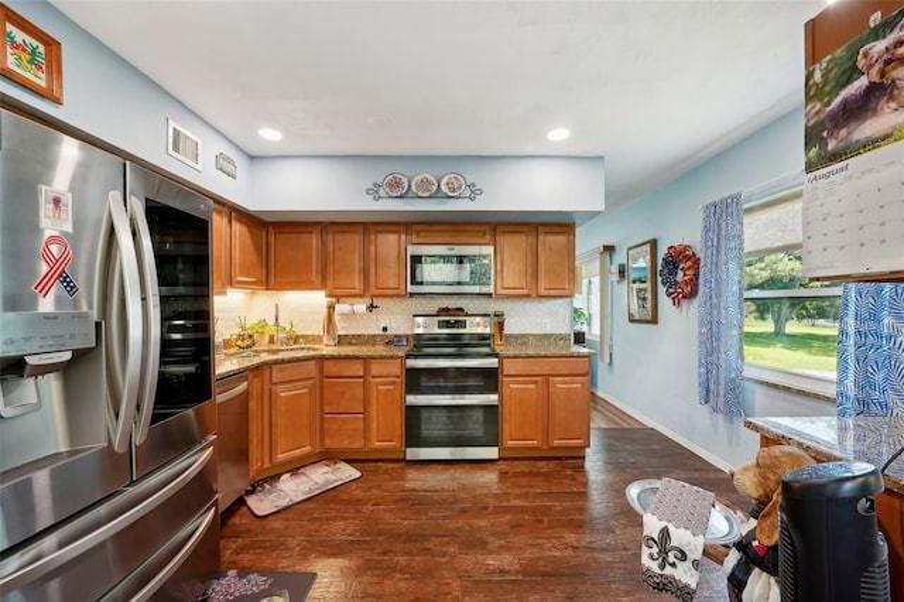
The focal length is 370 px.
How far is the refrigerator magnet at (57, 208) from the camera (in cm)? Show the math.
Edges: (56, 188), (56, 230)
Real span ≈ 12.3 cm
Span in pixels = 230 − 188 = 42 px
Distance from the camera = focal length × real span ÷ span in pixels = 370 × 12.3 ÷ 42 = 108.4 cm
